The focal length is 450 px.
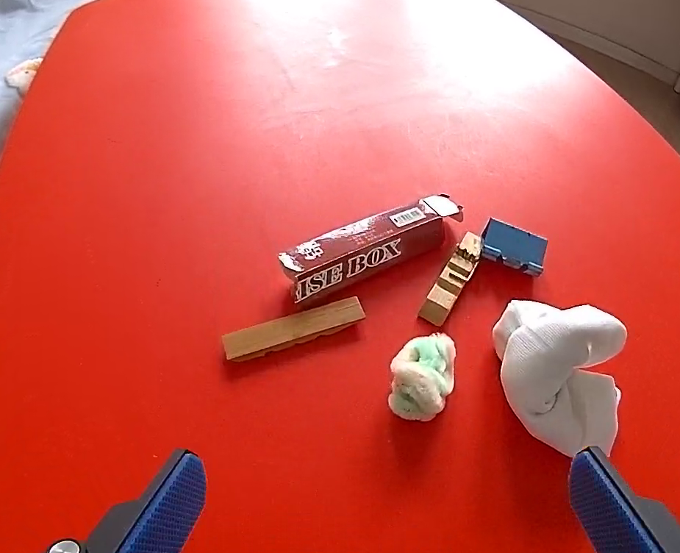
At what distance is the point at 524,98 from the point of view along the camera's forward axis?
31.6 centimetres

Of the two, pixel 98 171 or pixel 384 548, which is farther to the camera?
pixel 98 171

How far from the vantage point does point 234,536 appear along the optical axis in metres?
0.137

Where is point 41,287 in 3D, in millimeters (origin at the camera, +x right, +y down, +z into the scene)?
(-153, 0, 195)

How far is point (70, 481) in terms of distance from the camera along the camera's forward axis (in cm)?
14.2

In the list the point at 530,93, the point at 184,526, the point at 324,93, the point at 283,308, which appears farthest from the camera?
the point at 530,93

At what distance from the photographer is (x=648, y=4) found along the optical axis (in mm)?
1315

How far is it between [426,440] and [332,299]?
7.2 cm

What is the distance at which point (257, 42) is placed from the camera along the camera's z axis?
34.6 cm

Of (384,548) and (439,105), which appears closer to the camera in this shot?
(384,548)

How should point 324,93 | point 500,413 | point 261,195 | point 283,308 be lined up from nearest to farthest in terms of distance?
point 500,413 < point 283,308 < point 261,195 < point 324,93

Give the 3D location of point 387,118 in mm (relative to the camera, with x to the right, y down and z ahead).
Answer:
(29, -104, 281)

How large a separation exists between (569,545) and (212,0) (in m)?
0.548

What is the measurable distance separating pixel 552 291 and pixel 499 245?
0.119 feet

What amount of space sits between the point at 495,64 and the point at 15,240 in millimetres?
382

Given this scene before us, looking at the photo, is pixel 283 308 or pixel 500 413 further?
pixel 283 308

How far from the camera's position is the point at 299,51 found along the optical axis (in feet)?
1.103

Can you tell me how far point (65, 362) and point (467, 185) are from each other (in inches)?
8.89

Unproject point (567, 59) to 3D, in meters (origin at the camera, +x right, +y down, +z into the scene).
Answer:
(0.222, -0.230, 0.382)

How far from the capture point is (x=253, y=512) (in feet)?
0.466

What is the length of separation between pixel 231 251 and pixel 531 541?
18.0 cm

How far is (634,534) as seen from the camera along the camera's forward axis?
64mm

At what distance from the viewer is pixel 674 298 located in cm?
20.9
